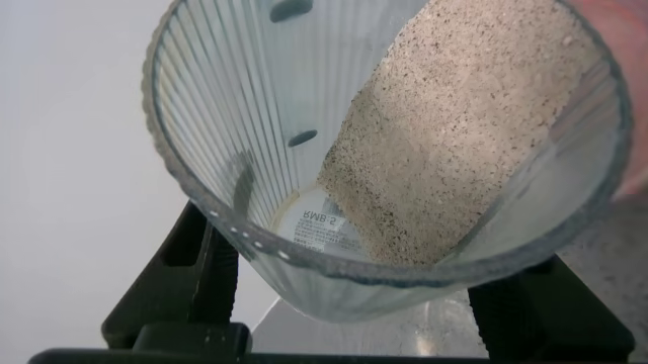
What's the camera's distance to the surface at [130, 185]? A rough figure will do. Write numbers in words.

Forty-three centimetres

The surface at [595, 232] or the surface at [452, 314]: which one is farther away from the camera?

The surface at [452, 314]

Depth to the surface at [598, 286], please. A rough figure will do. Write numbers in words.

Twenty-three centimetres

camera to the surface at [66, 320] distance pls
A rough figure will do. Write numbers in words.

Fifty-seven centimetres

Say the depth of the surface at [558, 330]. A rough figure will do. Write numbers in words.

Seven centimetres

